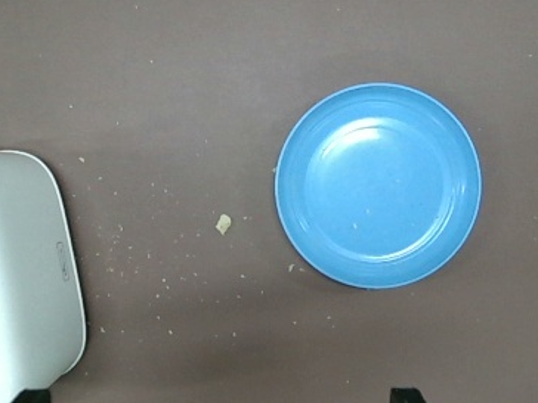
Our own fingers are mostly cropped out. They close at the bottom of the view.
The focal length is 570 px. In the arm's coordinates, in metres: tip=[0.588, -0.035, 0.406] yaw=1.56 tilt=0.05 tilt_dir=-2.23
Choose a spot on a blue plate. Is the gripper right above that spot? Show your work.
Blue plate: pixel (377, 185)
Going straight down, the gripper lands at: (265, 221)
Offset right in the image ≈ 0.112 m
Offset up in the image ≈ 0.035 m
Image right, in the arm's axes = (cos(yaw), sin(yaw)) = (cos(1.56), sin(1.56)) = (0.011, 1.000)
Image up, in the arm's axes = (-sin(yaw), cos(yaw)) = (-1.000, 0.011)
Move = offset right * image right + offset up * image up = 0.112 * (0.011, 1.000) + 0.035 * (-1.000, 0.011) = (-0.034, 0.112) m
Target = tip + move = (0.588, -0.035) + (-0.034, 0.112) = (0.554, 0.077) m
Length of the move = sqrt((-0.034)^2 + 0.112^2) = 0.117 m
Lined up (within 0.02 m)? 0.117 >= 0.02, so no
